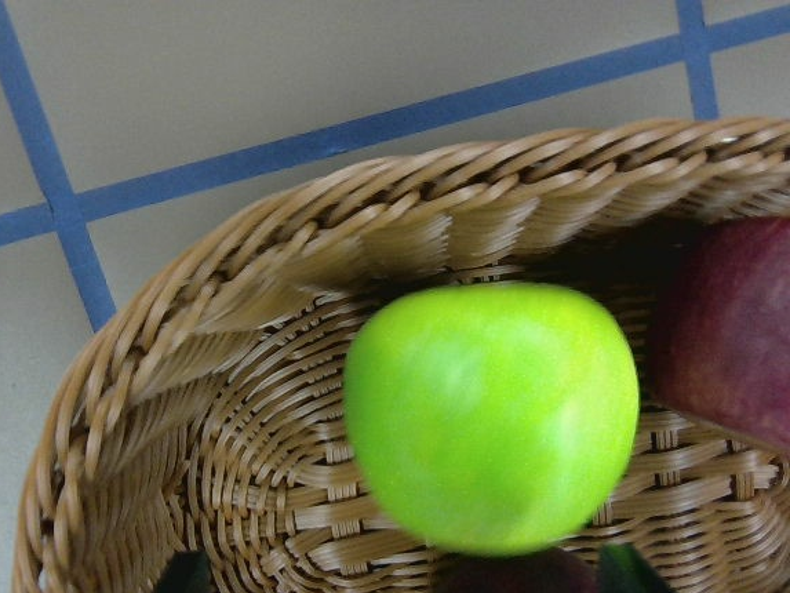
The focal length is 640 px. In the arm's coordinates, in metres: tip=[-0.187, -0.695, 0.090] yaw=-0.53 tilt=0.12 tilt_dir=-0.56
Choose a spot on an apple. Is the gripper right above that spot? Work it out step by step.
Apple: at (491, 399)
Where the gripper would land: (376, 507)
Error right in the picture ≈ 0.028 m
Error up in the picture ≈ 0.037 m
Picture right, in the arm's axes = (cos(yaw), sin(yaw)) = (cos(-0.53), sin(-0.53)) = (0.863, -0.506)
Picture up, in the arm's axes = (-sin(yaw), cos(yaw)) = (0.506, 0.863)
Move = error right · picture right + error up · picture up = 0.028 · (0.863, -0.506) + 0.037 · (0.506, 0.863) = (0.043, 0.018) m
Target = tip + move = (-0.187, -0.695) + (0.043, 0.018) = (-0.144, -0.677) m
Length of the move = √(0.043² + 0.018²) = 0.047 m
Lined up (within 0.02 m)? 0.047 ≥ 0.02, so no
